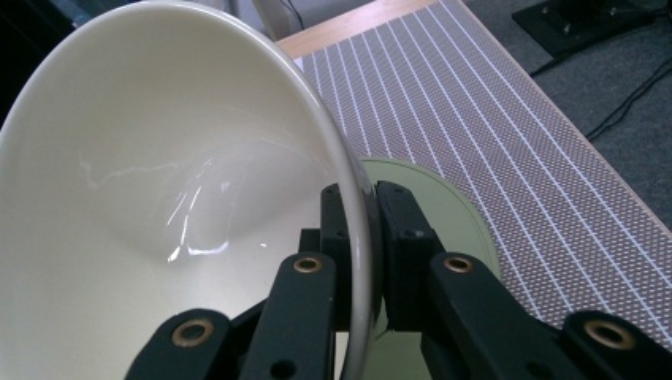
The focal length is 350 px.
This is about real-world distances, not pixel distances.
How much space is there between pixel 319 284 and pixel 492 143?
17.9cm

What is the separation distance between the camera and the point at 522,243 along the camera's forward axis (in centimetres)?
16.9

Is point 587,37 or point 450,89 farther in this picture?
point 587,37

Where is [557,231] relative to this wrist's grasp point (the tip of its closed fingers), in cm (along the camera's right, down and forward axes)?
(9.9, 1.4, 5.4)

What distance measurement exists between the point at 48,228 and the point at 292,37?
29.1 centimetres

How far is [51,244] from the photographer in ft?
0.55

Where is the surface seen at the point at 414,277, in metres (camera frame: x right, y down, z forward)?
(0.017, 0.019, 0.075)

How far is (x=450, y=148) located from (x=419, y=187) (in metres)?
0.04

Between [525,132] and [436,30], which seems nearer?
[525,132]

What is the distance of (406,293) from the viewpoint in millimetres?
76

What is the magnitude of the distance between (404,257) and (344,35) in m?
0.31

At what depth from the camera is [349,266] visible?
0.08 meters

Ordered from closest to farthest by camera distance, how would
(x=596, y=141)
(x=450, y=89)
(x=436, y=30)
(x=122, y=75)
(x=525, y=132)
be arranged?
(x=122, y=75)
(x=525, y=132)
(x=450, y=89)
(x=436, y=30)
(x=596, y=141)

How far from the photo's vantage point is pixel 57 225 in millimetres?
168

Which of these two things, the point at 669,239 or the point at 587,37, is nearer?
the point at 669,239

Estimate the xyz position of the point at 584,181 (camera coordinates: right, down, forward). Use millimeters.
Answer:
(128, -4, 176)

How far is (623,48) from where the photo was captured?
1.06 metres

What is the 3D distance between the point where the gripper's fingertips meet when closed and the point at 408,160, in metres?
0.12

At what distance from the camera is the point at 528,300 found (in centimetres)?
15.3

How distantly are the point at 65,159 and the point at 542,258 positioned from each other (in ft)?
0.76

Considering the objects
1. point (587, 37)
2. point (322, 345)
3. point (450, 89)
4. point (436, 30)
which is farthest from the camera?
point (587, 37)

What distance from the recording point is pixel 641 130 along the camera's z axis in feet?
2.92

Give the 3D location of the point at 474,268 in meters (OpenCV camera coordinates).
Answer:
(0.028, 0.016, 0.069)

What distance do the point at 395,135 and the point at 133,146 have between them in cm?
15.7

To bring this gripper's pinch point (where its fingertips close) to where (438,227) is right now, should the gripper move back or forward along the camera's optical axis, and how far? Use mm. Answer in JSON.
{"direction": "forward", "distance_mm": 70}

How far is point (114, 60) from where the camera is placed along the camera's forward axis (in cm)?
13.5

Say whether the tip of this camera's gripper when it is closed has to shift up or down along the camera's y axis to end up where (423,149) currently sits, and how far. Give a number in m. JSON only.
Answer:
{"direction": "up", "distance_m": 0.032}
